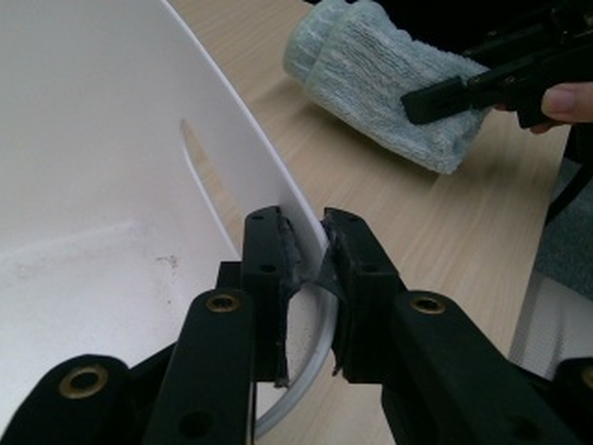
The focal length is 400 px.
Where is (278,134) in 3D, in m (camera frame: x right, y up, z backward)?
(-0.015, 0.074, -0.338)

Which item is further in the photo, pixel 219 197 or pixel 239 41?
pixel 239 41

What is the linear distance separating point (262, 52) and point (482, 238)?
27.6 centimetres

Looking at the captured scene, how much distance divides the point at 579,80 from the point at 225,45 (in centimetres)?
30.9

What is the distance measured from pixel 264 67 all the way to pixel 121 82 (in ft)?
0.726

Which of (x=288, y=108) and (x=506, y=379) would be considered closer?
(x=506, y=379)

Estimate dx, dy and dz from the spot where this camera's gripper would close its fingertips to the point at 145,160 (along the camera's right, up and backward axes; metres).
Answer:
(-0.088, 0.043, -0.111)

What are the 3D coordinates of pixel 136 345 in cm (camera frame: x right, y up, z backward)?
(-8.5, -6.5, -20.7)

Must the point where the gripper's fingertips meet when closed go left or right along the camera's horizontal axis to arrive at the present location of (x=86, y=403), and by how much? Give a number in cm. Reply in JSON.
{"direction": "left", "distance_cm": 3.0}

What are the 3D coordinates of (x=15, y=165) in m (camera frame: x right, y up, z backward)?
(-0.150, 0.030, -0.203)

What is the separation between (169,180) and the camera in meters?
0.231

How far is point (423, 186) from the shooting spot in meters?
0.325

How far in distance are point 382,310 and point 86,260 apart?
204 millimetres

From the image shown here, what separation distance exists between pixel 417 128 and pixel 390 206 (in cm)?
6.0

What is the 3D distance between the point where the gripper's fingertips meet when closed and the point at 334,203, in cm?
18.9

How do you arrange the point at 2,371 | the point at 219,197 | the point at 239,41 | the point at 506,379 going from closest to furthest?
1. the point at 506,379
2. the point at 2,371
3. the point at 219,197
4. the point at 239,41

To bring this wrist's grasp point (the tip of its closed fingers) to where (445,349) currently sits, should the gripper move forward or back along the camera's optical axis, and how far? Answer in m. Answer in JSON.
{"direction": "back", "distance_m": 0.052}

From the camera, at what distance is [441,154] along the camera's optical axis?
0.297m

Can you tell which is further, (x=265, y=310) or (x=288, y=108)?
(x=288, y=108)

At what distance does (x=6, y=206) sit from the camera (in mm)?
209

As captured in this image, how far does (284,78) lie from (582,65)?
9.33 inches

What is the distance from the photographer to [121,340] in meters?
0.207

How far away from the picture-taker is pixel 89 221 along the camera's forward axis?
232 millimetres

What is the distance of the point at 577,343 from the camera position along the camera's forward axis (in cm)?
34.0

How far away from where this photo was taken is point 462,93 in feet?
0.880

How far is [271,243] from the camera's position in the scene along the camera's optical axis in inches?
3.62

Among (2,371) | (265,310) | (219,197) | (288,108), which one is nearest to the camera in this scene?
(265,310)
